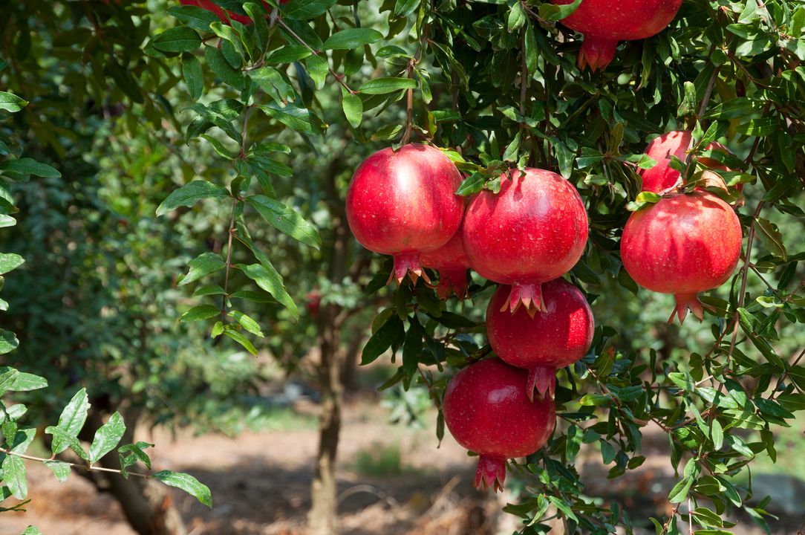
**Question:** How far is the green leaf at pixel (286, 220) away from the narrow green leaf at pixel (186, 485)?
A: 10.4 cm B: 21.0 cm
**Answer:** B

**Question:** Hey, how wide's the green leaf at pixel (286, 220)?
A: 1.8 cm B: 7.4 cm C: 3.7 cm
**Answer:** A

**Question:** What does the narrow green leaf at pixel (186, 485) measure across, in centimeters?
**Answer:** 1.2 cm.

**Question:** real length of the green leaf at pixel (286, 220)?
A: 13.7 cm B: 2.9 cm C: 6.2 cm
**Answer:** C

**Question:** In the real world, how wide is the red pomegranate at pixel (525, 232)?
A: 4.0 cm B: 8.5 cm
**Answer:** B

